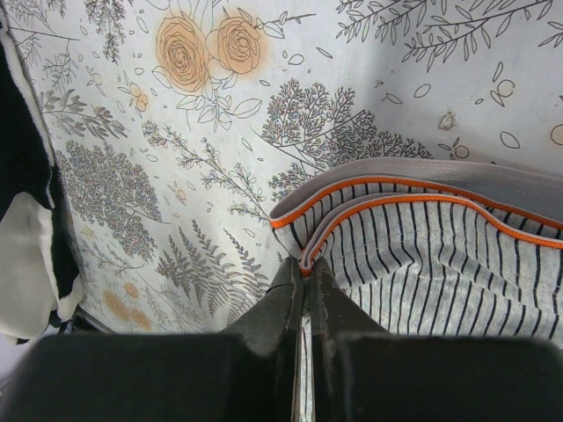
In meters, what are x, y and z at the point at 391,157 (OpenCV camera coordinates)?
(0.047, -0.023, 0.159)

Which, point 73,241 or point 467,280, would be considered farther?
point 73,241

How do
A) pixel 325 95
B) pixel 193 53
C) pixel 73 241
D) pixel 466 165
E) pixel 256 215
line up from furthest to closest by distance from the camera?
pixel 73 241, pixel 256 215, pixel 193 53, pixel 325 95, pixel 466 165

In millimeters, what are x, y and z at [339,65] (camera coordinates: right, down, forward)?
(26, -63, 164)

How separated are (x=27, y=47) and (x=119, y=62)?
0.336 ft

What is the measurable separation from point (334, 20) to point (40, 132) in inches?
10.86

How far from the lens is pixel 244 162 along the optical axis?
220 millimetres

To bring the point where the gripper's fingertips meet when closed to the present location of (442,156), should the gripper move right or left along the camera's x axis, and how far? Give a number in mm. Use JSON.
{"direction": "right", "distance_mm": 57}

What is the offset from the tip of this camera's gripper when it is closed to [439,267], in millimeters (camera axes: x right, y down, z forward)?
(60, 5, 15)

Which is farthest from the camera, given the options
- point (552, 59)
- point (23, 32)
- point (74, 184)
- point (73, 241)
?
point (73, 241)

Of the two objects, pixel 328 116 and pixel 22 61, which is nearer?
pixel 328 116

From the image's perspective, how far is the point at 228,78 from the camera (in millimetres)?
201

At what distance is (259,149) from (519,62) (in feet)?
0.419

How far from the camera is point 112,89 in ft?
0.846

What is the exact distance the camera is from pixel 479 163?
0.145 m

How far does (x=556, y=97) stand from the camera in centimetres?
12.4

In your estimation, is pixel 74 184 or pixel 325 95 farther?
pixel 74 184

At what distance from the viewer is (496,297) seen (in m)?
0.153

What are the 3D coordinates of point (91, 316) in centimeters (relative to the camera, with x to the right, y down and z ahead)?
(-22.7, 12.8, 47.1)

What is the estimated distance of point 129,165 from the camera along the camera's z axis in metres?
0.286

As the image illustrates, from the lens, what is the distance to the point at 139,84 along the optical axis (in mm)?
241

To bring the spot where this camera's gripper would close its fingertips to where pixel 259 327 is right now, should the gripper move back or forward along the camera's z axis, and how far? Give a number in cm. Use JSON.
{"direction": "back", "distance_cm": 6.9}

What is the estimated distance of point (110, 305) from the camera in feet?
1.385

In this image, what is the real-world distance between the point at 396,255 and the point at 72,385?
0.486 feet

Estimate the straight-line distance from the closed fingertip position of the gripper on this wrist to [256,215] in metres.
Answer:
0.091

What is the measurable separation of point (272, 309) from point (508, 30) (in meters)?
0.121

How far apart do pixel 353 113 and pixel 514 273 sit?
9.4 centimetres
